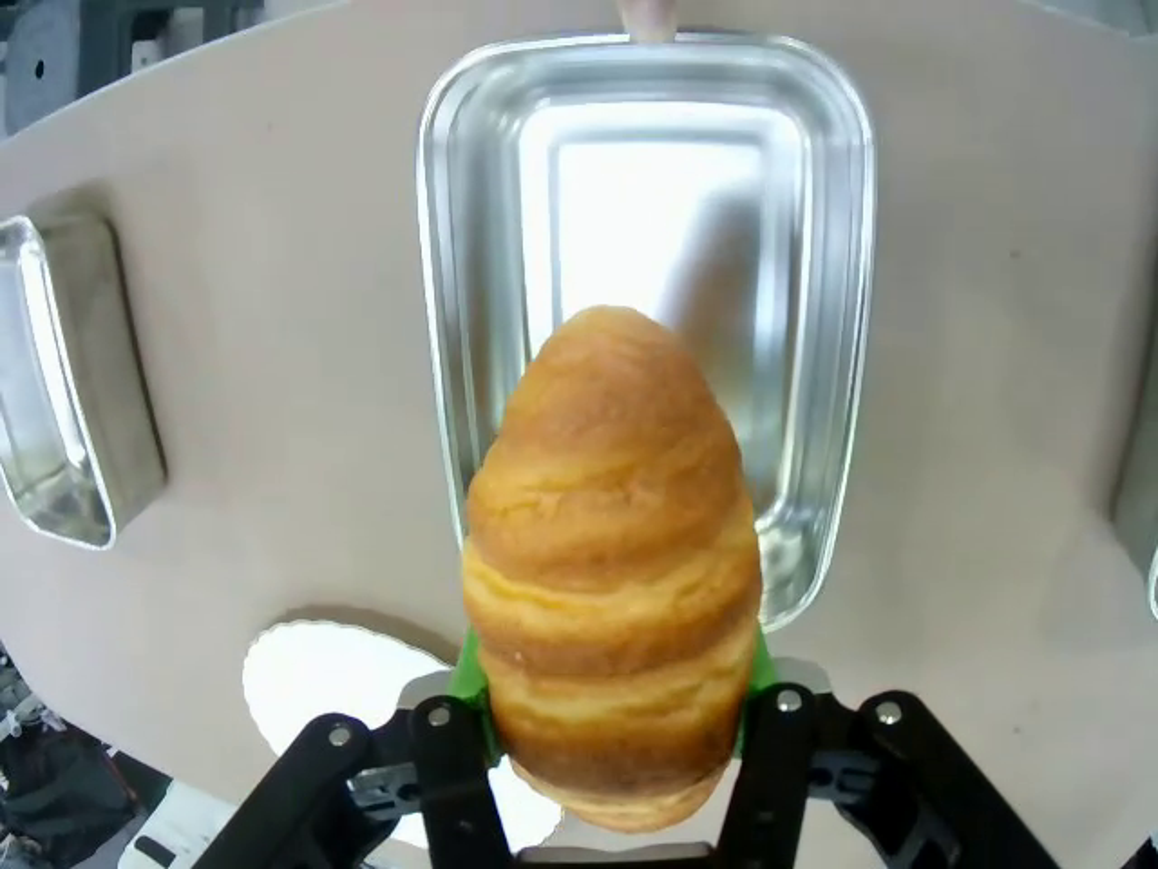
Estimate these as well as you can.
the bread width across = 4.9 cm
the container at column 55, row 388 observed depth = 32.3 cm
depth of the bread = 9.2 cm
